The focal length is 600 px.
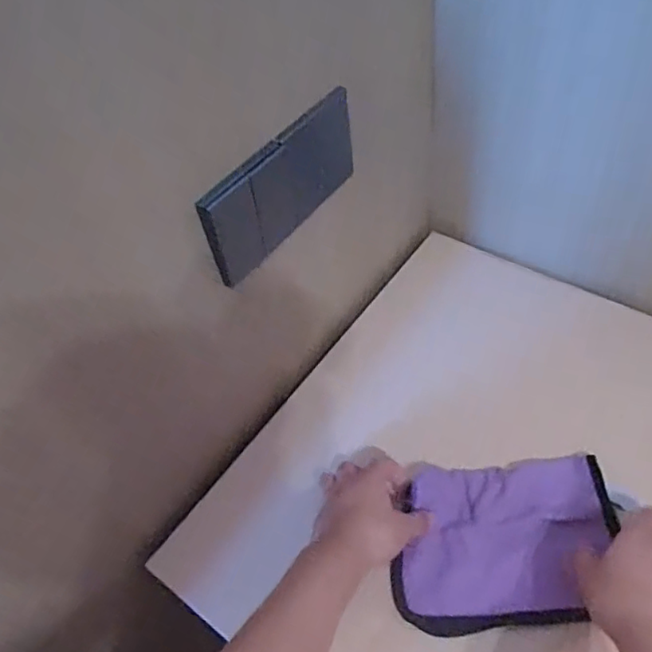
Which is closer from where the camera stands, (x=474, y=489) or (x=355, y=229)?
(x=474, y=489)

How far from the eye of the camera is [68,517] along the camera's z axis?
0.461 m

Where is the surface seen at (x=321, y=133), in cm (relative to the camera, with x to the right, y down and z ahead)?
(-0.4, -15.5, 48.3)

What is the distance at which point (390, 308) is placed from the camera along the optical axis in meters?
0.685

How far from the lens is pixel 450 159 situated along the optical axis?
2.199ft

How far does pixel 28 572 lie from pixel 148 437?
0.129 metres

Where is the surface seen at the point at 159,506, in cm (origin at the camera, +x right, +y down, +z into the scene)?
(-14.9, 16.2, 53.7)

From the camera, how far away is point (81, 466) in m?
0.457

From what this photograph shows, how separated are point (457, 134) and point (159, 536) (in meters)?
0.507

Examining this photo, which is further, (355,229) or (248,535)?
(355,229)

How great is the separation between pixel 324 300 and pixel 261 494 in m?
0.206

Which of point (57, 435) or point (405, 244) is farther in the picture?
point (405, 244)

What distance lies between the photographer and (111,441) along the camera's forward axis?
1.555ft

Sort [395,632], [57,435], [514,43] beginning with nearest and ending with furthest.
[57,435] → [395,632] → [514,43]

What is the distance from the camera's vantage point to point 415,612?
480 millimetres

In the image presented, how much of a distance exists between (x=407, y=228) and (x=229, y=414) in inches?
11.86

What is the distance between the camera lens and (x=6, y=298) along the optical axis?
1.086ft

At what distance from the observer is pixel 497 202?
695mm

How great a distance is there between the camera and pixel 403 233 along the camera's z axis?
0.696 m

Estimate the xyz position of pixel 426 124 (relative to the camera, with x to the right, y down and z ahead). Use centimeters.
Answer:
(10.6, -21.4, 63.7)

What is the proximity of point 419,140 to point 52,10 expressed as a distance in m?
0.413

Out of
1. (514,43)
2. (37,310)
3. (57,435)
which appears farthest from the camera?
(514,43)

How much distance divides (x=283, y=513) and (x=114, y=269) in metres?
0.282
